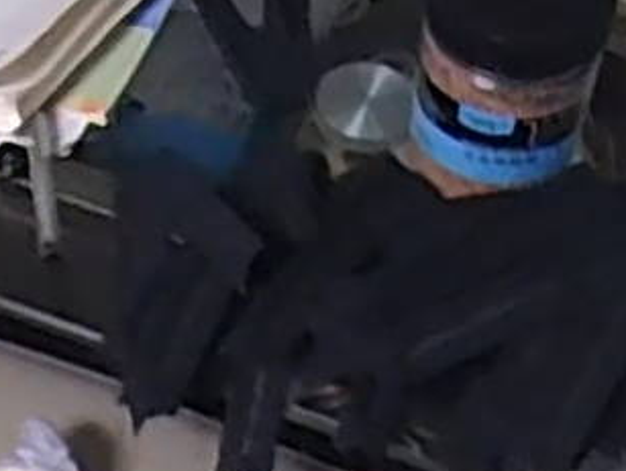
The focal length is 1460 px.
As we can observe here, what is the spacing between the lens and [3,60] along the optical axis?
0.641 metres

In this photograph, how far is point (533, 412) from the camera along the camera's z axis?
0.564 meters

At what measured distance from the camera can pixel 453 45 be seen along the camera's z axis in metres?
0.597

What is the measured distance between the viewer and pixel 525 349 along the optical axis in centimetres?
57.2

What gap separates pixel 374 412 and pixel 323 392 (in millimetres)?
21

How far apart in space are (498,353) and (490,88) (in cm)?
10.9

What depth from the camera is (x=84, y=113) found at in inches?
25.85

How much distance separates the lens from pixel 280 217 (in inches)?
24.96

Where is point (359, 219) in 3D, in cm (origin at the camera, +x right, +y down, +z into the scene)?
(2.0, -0.7, 60.6)

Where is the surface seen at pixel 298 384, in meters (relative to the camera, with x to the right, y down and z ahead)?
(-0.005, 0.057, 0.560)

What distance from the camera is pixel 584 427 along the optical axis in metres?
0.565

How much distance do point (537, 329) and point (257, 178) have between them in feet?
0.506

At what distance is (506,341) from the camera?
0.571 meters

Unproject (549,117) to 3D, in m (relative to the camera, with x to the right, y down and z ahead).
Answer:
(0.098, -0.049, 0.604)

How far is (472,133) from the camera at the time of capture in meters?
0.597
